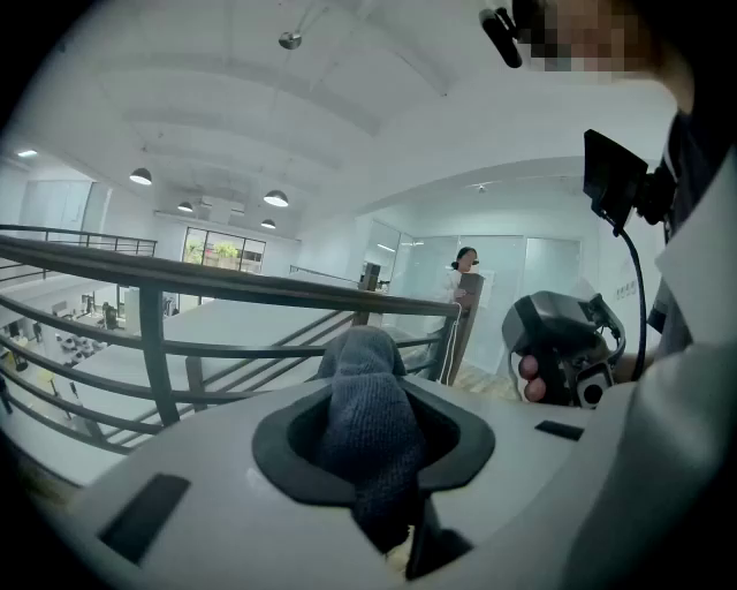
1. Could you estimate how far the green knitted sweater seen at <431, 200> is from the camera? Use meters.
The camera can't see the green knitted sweater from here.
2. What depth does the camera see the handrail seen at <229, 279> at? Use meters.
Roughly 0.38 m.
